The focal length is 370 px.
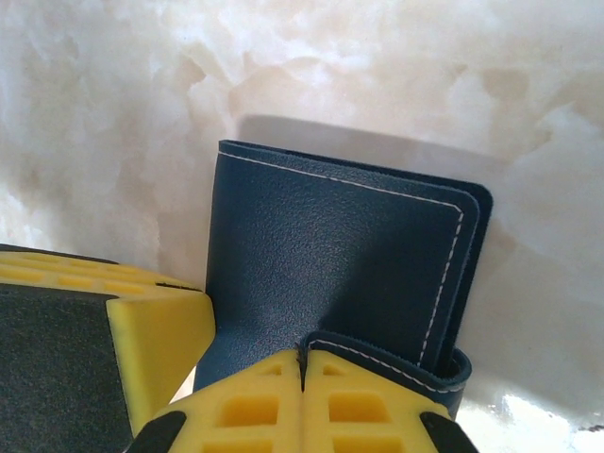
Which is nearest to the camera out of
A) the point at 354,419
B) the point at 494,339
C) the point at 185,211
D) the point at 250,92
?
the point at 354,419

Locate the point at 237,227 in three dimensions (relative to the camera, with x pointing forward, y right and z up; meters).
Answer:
(0.112, -0.019, 0.001)

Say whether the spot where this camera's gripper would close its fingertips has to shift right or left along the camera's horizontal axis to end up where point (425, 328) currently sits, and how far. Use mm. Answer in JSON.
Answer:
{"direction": "right", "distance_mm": 29}

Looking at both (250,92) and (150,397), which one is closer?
(150,397)

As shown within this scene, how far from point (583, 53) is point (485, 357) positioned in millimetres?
74

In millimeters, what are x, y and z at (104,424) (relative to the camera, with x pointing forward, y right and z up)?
(85, -46, -45)

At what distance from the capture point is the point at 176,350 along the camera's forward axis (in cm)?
10.1

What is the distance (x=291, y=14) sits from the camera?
0.107 metres

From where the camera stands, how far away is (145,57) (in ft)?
0.444

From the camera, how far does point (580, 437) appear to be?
0.290 feet

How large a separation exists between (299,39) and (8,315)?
99 mm

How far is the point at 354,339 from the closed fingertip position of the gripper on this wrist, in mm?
15

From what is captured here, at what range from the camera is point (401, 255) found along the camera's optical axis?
0.088m

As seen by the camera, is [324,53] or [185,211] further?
[185,211]

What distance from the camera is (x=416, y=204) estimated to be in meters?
0.085

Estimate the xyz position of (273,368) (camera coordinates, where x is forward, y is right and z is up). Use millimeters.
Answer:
(80, -6, -30)

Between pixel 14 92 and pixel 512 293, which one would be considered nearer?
pixel 512 293

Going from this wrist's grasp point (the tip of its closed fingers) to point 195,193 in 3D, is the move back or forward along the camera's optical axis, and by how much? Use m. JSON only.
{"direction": "forward", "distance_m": 0.040}

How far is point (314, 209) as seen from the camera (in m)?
0.098

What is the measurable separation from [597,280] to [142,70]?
154 mm

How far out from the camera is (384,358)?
0.291 feet

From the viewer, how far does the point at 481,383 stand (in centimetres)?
9.7

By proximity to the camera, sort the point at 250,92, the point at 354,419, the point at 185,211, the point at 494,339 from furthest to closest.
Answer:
the point at 185,211, the point at 250,92, the point at 494,339, the point at 354,419

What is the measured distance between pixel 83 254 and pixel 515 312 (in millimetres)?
174

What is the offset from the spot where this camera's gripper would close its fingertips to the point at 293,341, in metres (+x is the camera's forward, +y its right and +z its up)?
(0.014, -0.003, 0.003)

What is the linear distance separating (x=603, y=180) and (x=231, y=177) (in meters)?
0.092

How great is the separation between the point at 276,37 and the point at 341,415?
0.102 m
